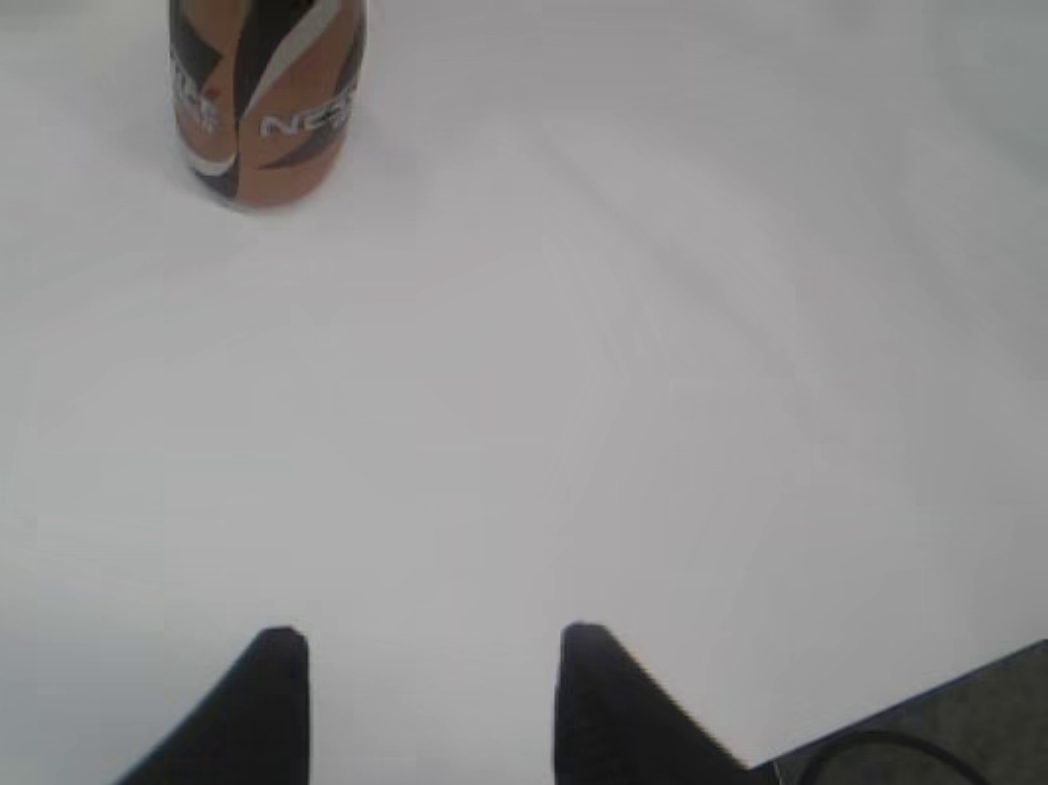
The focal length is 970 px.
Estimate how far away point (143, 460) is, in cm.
32.2
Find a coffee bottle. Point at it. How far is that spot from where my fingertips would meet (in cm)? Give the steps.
Where the fingertips would meet: pixel (436, 696), depth ≈ 12.0 cm
Coffee bottle: pixel (269, 97), depth ≈ 27.7 cm
Forward = object depth - fingertip depth = 27.7 - 12.0 = 15.7 cm
Right of the fingertips ≈ -4.5 cm
Down from the fingertips ≈ -12.9 cm
Total distance = sqrt(forward^2 + right^2 + down^2) = sqrt(15.7^2 + (-4.5)^2 + (-12.9)^2) = 20.8 cm
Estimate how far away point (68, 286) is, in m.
0.33
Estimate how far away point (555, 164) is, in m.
0.38
